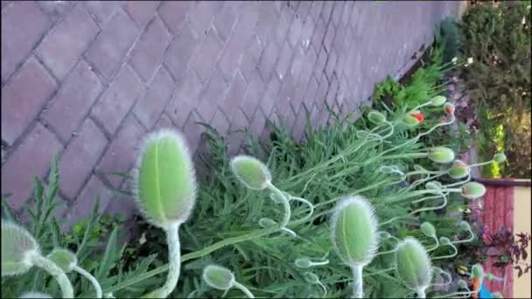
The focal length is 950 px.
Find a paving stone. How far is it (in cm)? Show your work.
Pixel: (73, 100)
Opposite edges: (57, 132), (89, 67)
Apparent span = sqrt((89 - 57)^2 + (132 - 67)^2) = 72 px
Actual span ≈ 16.0 cm
Depth = focal length * actual span / apparent span = 950 * 16.0 / 72 = 211.1 cm
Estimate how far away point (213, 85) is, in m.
2.60
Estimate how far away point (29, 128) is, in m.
1.99
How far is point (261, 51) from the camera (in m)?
2.87
